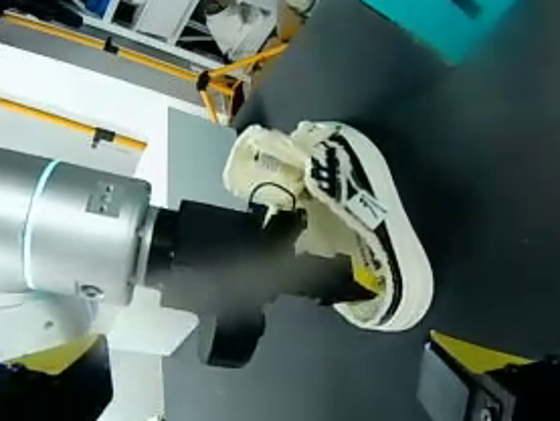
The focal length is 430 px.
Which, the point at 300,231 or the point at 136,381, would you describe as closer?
the point at 300,231

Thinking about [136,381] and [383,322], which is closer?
[383,322]

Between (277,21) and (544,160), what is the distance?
2.298 meters

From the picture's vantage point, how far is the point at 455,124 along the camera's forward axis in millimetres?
360

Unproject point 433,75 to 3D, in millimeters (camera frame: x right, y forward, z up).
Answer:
(155, 394, 134)

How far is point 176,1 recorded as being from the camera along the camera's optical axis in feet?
7.199

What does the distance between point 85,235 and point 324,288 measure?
0.621 ft

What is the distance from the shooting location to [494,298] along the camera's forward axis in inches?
11.45

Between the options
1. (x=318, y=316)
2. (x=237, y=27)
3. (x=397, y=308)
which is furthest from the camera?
(x=237, y=27)

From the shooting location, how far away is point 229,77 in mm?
2395

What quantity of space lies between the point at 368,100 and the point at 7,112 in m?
1.995

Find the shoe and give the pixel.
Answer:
[344,219]

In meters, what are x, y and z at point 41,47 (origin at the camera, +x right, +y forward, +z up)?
(-1.305, 1.942, 0.882)

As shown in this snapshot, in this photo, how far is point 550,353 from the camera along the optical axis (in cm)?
23.8

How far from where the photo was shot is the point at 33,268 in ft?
0.820

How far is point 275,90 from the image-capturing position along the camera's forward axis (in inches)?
26.93

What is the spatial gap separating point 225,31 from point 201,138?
2052 millimetres

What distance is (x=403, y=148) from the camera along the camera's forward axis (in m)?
0.414
